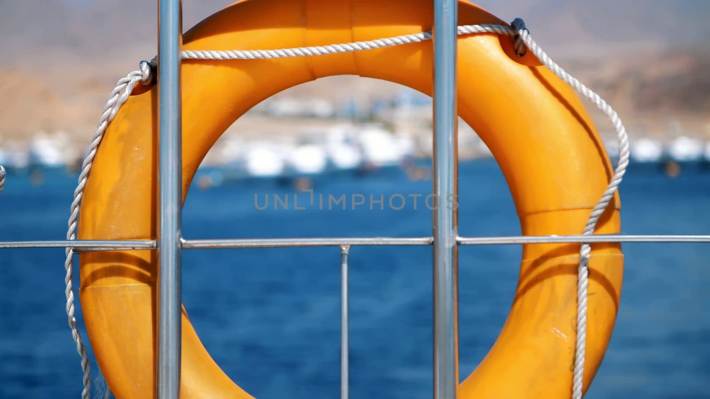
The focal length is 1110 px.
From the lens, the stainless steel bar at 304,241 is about 146.0 centimeters away.
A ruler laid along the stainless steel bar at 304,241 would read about 33.0 centimeters.
